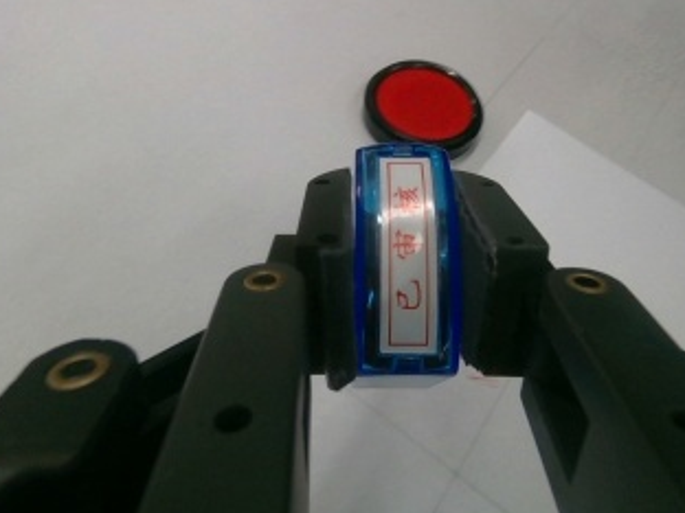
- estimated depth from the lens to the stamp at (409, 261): 3.5 in.
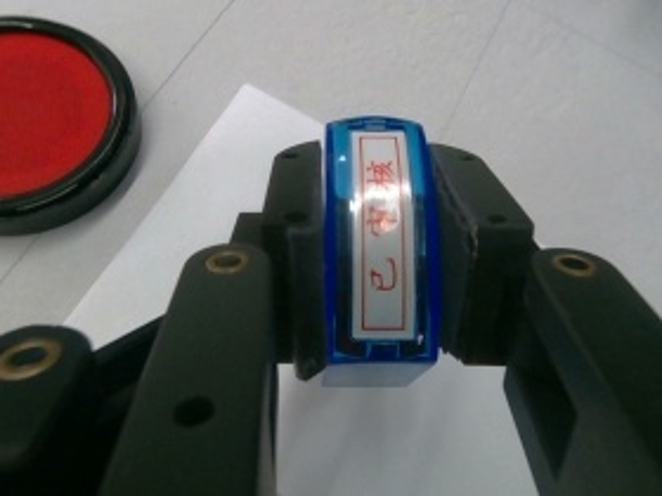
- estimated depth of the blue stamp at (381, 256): 3.4 in.
